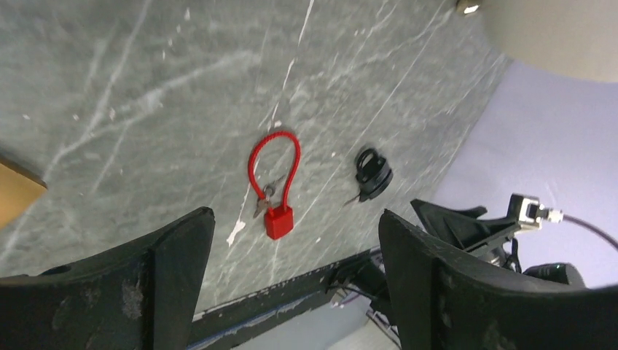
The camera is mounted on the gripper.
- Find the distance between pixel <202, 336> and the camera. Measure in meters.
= 0.418
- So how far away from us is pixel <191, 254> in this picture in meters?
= 0.120
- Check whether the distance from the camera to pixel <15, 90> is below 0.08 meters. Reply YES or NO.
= NO
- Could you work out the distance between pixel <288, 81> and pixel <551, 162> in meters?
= 0.675
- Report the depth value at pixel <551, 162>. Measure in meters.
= 0.680
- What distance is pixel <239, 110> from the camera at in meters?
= 0.273
